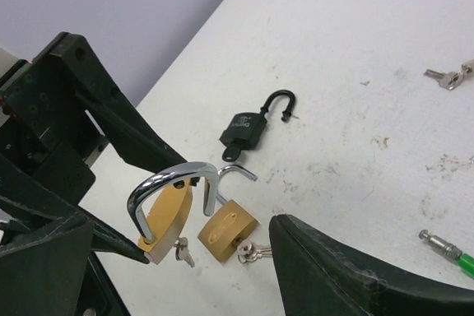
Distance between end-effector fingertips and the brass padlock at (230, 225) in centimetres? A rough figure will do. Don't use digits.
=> twenty-nine centimetres
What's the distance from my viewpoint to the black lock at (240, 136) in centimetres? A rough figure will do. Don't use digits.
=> forty-nine centimetres
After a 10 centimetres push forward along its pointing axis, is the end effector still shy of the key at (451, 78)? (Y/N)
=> Y
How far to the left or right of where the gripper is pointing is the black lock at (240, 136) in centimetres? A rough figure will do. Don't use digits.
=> eight centimetres right
